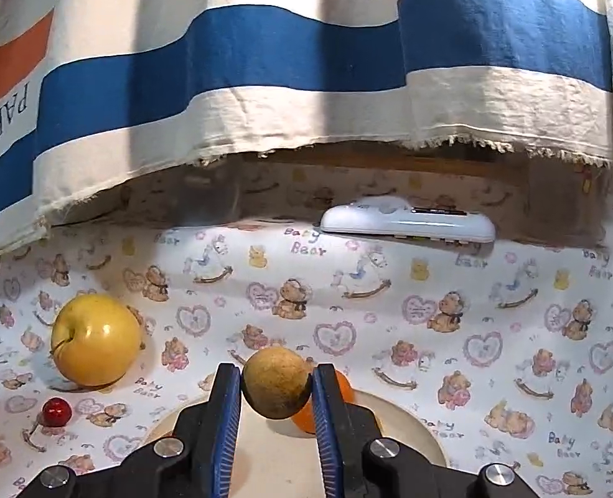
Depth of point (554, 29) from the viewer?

184 mm.

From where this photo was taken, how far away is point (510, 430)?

273 mm.

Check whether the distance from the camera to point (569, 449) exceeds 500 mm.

Nope.

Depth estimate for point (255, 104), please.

248 mm.

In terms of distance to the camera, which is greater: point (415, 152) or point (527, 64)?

Point (415, 152).

